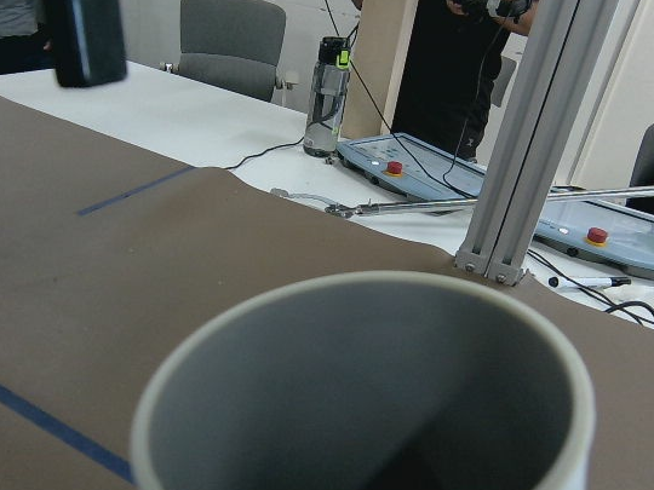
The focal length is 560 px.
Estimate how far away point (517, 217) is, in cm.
54.8
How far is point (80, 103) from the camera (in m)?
1.214
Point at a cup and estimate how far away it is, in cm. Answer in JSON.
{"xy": [366, 397], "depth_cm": 15.0}
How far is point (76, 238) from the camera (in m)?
0.548
